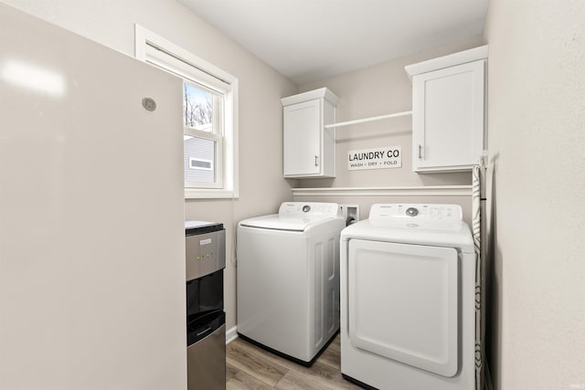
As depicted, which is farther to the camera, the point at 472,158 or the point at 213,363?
the point at 472,158

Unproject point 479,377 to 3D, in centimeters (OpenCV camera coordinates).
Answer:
(102, 100, 134)

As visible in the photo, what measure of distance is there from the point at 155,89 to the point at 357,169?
2062mm

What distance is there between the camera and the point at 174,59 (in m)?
1.70

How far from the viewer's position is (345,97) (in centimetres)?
265

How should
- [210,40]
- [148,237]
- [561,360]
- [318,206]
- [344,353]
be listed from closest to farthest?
[561,360] → [148,237] → [344,353] → [210,40] → [318,206]

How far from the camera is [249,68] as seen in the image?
2.31 m

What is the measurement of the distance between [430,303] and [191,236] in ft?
4.32

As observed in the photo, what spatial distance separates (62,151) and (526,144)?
1.35 meters

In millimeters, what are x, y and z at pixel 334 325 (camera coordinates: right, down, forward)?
(352, 1107, 2078)

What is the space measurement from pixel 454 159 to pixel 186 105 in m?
2.10

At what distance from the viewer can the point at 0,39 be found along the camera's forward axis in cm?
55

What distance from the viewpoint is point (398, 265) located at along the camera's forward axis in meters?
1.41

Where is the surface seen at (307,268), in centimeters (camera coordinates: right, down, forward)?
(11, 52, 173)

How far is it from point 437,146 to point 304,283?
1.46 meters

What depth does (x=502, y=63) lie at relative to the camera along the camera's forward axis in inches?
46.1

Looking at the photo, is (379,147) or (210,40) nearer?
(210,40)

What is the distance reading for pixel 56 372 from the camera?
643 millimetres

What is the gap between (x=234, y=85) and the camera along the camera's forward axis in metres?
2.13

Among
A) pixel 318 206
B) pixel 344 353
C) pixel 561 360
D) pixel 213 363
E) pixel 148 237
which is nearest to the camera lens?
pixel 561 360

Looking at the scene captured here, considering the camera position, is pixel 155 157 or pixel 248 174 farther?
pixel 248 174

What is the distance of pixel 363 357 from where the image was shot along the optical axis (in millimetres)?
1550

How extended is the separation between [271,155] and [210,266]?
151 centimetres
